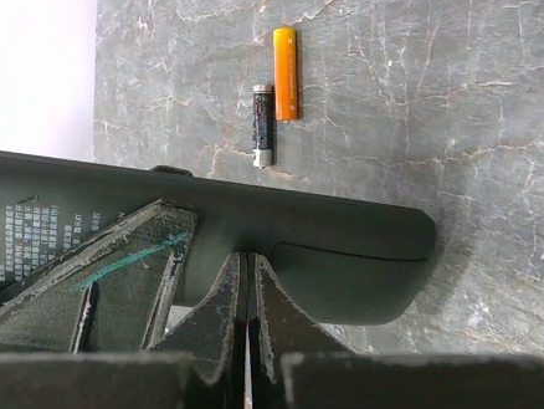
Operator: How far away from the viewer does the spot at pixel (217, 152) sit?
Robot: 30.4 centimeters
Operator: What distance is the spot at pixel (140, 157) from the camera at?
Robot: 41.8 centimeters
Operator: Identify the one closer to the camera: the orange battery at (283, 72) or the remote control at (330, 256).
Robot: The remote control
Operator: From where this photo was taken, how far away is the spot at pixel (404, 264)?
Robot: 17.1 centimeters
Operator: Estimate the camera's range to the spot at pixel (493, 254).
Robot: 16.0 centimeters
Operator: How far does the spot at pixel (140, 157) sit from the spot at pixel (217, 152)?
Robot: 13.9 centimeters
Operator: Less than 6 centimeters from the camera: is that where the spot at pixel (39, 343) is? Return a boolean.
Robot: False
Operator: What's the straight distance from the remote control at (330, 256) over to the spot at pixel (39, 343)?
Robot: 9.3 centimeters
